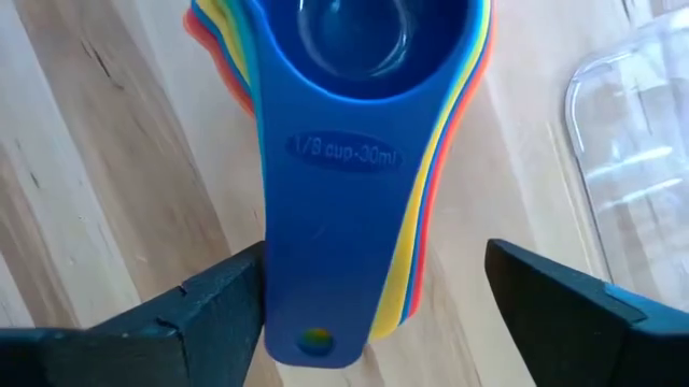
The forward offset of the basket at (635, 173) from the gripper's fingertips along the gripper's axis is 6.7 centimeters.
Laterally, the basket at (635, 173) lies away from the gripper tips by 13.0 centimeters to the right.
